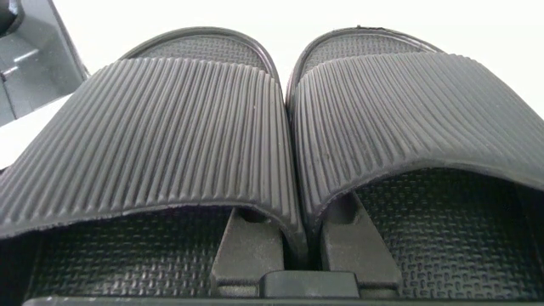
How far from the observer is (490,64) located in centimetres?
47.4

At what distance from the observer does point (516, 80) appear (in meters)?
0.46

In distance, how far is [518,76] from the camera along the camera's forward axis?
0.46 metres

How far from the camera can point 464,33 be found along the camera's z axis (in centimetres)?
49.8

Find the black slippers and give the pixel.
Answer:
(170, 145)
